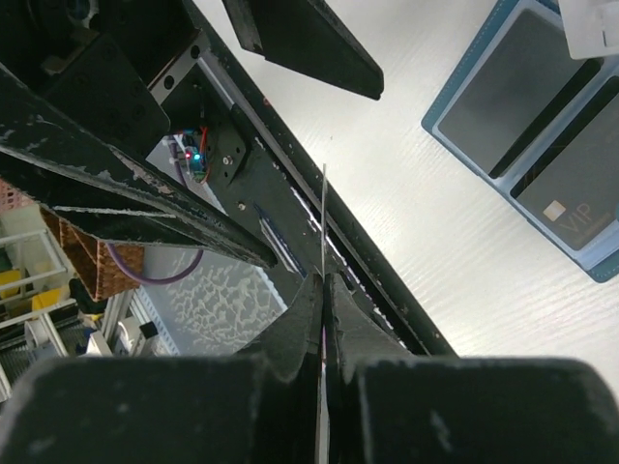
1. The surface at (525, 82) or the surface at (399, 378): which one is nearer the camera?
a. the surface at (525, 82) b. the surface at (399, 378)
b. the surface at (399, 378)
2. For this image, determine the depth of the surface at (419, 33).
a. 13.1 centimetres b. 28.8 centimetres c. 6.0 centimetres
b. 28.8 centimetres
3. How distant is the surface at (496, 200) from the surface at (525, 82)?
a. 11.7 centimetres b. 5.3 centimetres c. 7.8 centimetres d. 17.4 centimetres
c. 7.8 centimetres
4. Does the camera see the surface at (70, 98) at a greater distance than the surface at (496, 200)?
a. Yes b. No
b. No
5. the depth at the surface at (45, 271)?
a. 185.1 centimetres b. 403.0 centimetres
b. 403.0 centimetres
6. What's the distance from my viewpoint to the surface at (272, 30)?
a. 17.5 centimetres b. 10.1 centimetres
a. 17.5 centimetres
7. what is distance between the surface at (272, 30) and the surface at (70, 98)
a. 8.2 centimetres b. 11.6 centimetres
a. 8.2 centimetres
